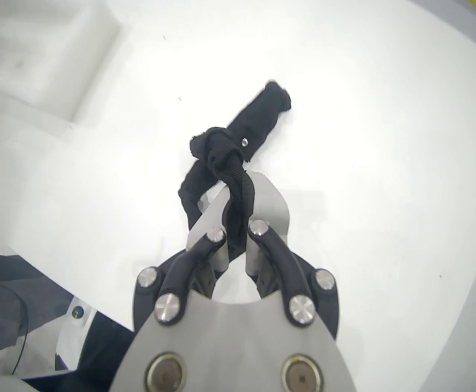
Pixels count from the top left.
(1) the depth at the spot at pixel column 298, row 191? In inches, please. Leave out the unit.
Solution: 8.3
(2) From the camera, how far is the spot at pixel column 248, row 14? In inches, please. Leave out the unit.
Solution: 9.0
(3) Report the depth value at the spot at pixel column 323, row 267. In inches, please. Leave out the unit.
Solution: 7.9
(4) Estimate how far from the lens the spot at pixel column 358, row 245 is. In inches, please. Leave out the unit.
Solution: 8.1
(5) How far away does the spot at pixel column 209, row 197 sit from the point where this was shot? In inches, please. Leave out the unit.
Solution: 8.2
